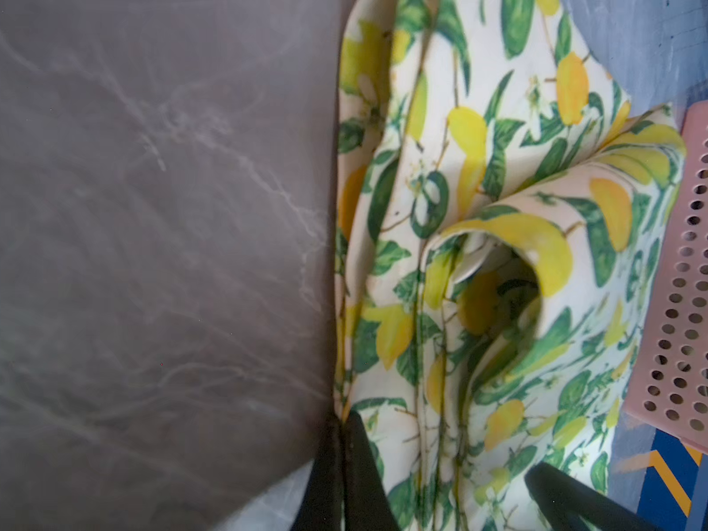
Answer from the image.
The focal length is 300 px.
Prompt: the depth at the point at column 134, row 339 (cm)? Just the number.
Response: 6.3

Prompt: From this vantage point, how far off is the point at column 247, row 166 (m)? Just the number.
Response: 0.071

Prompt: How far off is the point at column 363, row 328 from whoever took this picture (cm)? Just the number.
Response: 8.6

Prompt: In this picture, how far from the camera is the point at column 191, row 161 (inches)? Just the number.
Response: 2.5

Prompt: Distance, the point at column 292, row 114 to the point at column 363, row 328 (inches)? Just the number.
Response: 2.3

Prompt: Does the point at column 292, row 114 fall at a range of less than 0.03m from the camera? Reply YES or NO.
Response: NO

